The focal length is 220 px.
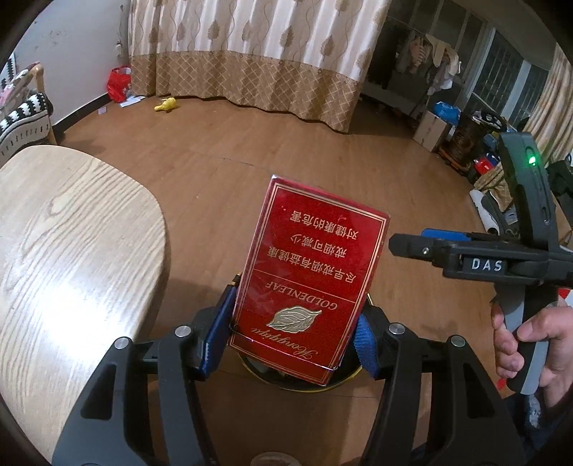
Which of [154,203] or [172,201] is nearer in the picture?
[154,203]

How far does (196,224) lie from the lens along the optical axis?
683 millimetres

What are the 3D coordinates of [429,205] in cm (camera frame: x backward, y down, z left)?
(-112.9, -15.6, -85.2)

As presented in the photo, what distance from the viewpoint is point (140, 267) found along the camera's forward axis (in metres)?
0.11

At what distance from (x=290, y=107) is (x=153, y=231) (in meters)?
1.57

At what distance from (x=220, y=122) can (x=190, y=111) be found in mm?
305

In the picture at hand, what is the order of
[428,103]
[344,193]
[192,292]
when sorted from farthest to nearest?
[428,103], [344,193], [192,292]

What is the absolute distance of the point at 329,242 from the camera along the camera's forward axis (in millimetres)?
91

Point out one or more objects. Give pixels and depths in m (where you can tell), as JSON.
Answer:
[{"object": "light wooden table", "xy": [72, 251]}, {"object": "red cigarette pack", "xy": [312, 283], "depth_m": 0.092}]

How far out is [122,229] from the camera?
125 mm

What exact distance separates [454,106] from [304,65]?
6.139 feet

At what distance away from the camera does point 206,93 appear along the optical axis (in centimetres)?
136.8

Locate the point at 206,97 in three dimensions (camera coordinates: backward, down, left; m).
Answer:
(-1.399, -1.041, 0.634)

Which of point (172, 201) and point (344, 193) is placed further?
point (344, 193)

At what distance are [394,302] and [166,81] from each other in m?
2.11

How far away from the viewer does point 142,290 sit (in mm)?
104

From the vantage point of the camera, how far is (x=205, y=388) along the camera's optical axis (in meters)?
0.39

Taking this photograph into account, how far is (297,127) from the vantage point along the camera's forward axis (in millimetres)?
1328
